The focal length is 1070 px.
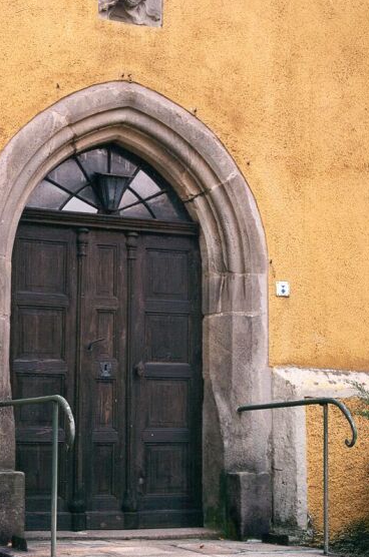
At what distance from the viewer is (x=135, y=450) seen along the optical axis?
7.65 m

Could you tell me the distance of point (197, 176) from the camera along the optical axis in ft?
25.9

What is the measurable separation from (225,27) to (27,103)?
1719 millimetres

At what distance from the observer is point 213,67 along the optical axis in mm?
7947

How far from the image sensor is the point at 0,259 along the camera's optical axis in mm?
7022

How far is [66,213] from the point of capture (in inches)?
299

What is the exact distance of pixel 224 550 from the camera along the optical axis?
6746 millimetres

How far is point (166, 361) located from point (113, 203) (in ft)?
3.99

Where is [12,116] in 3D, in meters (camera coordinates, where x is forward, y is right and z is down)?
(7.19, -1.16, -1.09)

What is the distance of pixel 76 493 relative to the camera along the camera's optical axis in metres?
7.38

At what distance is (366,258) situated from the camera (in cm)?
826

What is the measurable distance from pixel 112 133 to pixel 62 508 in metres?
2.68

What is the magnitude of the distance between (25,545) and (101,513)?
49.6 inches

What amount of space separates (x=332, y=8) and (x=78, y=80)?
7.38ft

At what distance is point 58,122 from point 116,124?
1.68ft

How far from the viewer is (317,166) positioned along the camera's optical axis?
8199 mm

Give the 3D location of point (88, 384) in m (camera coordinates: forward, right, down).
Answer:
(7.56, -0.68, 0.75)

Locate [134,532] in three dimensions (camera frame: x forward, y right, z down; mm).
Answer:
(7382, -344, 1761)
